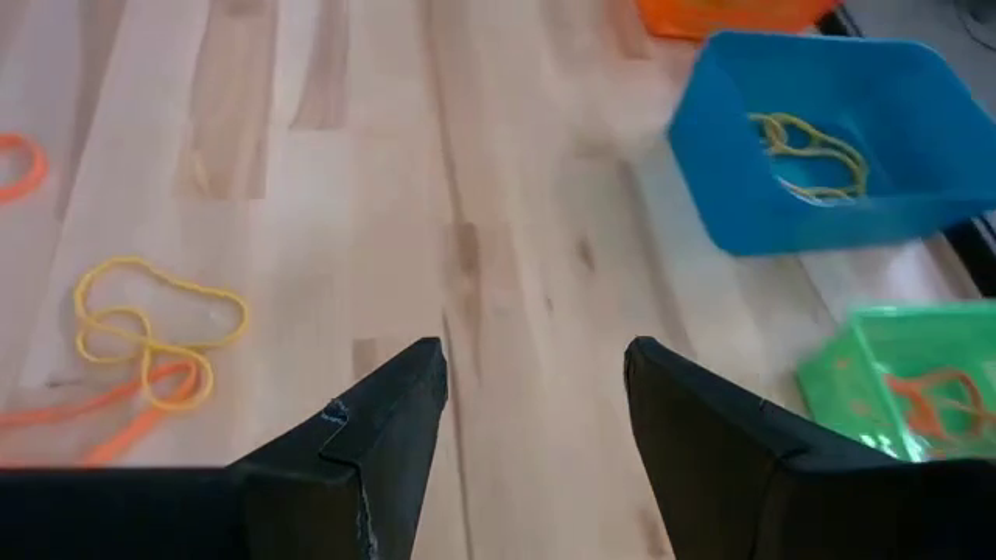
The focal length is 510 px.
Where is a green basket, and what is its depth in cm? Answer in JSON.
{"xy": [897, 344], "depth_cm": 26.7}
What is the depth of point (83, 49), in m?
0.281
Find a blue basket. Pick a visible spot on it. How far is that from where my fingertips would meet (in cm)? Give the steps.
Where the fingertips would meet: pixel (544, 361), depth ≈ 10.9 cm
Blue basket: pixel (876, 91), depth ≈ 36.3 cm
Ahead = object depth - fingertip depth = 36.3 - 10.9 = 25.4 cm
Right of the fingertips ≈ 26.7 cm
Down from the fingertips ≈ -15.2 cm
Distance = √(ahead² + right² + down²) = √(25.4² + 26.7² + (-15.2)²) = 39.9 cm
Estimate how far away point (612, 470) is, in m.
0.232
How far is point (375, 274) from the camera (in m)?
0.255
